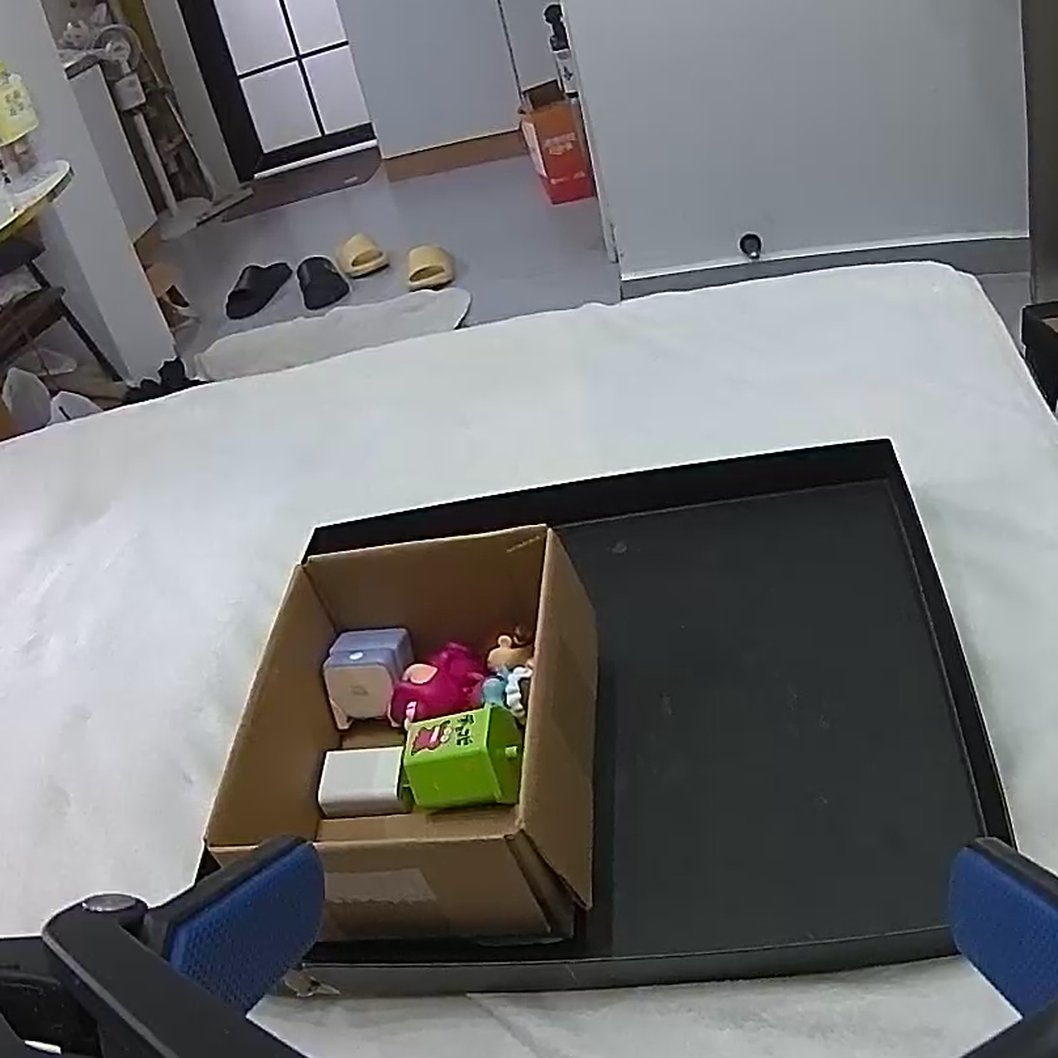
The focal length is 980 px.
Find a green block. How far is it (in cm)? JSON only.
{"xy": [457, 760], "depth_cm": 47.4}
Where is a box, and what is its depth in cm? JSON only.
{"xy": [492, 871], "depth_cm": 38.8}
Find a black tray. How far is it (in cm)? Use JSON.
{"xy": [791, 760], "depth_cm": 50.2}
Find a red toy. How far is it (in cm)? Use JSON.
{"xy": [435, 688], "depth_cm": 52.3}
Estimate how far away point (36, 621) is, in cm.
73.3
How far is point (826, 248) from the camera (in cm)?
183.0
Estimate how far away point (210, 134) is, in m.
3.142
